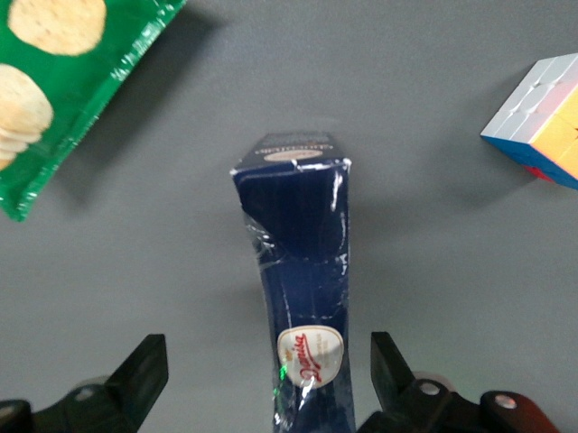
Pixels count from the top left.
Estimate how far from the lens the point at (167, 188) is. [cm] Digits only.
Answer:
24.9
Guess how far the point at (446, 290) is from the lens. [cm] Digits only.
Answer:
27.2
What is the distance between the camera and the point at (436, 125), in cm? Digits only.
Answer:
23.2
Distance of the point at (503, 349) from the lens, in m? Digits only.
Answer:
0.286
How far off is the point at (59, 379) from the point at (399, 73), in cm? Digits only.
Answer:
36.4
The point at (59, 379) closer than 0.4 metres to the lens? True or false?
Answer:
True.
